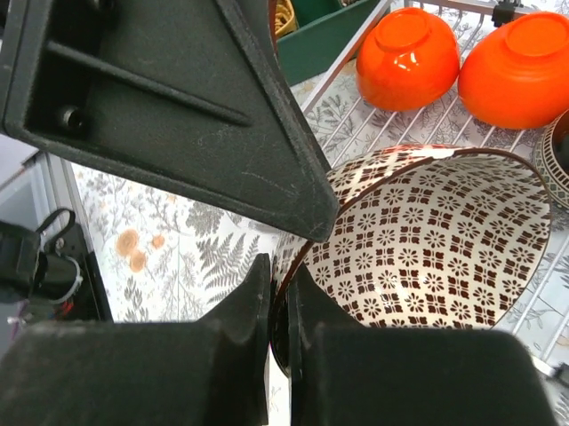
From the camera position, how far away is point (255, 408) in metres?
0.067

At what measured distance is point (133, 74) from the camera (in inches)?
3.36

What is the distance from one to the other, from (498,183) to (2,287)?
48.9 cm

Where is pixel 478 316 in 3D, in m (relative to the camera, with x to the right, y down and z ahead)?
(0.096, 0.049, 0.171)

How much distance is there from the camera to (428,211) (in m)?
0.168

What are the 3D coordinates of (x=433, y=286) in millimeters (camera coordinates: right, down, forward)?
(77, 36, 181)

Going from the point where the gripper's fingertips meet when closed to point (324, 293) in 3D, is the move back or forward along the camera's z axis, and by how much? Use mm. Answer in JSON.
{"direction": "back", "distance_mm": 51}

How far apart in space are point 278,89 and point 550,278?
0.335 meters

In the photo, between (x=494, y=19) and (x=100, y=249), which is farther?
(x=100, y=249)

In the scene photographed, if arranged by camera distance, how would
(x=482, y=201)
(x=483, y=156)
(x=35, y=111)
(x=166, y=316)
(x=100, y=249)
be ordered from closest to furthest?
(x=35, y=111)
(x=483, y=156)
(x=482, y=201)
(x=166, y=316)
(x=100, y=249)

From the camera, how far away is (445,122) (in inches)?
15.69

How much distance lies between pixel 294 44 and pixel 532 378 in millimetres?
462

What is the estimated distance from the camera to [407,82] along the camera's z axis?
0.344 metres

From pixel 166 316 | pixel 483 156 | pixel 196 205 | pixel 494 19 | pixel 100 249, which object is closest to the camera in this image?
pixel 483 156

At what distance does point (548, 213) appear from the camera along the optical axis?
5.61 inches

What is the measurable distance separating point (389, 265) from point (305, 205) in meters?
0.107

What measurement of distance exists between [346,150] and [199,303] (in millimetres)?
259

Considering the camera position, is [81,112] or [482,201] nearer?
[81,112]

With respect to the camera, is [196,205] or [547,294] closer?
[547,294]

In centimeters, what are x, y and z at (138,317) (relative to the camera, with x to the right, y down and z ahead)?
(-18.8, 12.9, 44.5)

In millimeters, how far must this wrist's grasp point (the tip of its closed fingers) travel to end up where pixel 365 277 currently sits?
55

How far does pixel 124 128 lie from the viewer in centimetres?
9.3

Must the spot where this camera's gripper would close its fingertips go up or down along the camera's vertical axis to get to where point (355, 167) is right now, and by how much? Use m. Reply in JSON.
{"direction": "up", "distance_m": 0.036}

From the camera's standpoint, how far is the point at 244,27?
0.273 feet

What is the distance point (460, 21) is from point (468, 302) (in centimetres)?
40.9

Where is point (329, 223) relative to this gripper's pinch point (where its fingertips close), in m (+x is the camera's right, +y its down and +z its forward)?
(0.013, -0.017, -0.056)

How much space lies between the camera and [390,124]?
422 millimetres
